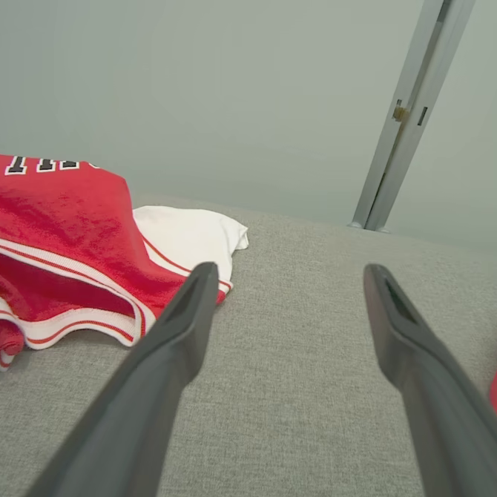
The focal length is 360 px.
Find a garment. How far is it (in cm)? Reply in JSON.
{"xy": [30, 257], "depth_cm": 23.3}
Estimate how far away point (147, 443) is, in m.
0.065
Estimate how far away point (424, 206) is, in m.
0.778
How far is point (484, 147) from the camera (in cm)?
70.8
